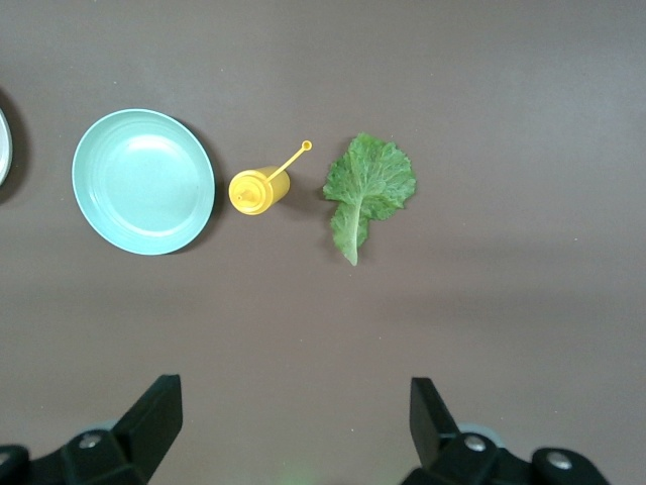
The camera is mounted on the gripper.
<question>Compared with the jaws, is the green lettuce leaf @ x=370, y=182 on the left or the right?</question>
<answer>right</answer>
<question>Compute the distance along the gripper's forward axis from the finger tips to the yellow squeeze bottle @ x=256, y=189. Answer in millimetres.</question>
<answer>around 248 millimetres</answer>
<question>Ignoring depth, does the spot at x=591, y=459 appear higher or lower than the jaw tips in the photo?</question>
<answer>lower</answer>
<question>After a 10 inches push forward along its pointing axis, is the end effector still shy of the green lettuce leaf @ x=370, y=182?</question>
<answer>yes</answer>
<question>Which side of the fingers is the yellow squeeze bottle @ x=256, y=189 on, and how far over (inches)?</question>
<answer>2.2 inches left</answer>
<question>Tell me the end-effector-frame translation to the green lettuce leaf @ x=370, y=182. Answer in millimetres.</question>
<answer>75 millimetres right, 100 millimetres up, 375 millimetres forward</answer>
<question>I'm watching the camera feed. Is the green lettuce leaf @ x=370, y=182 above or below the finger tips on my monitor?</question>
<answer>above</answer>
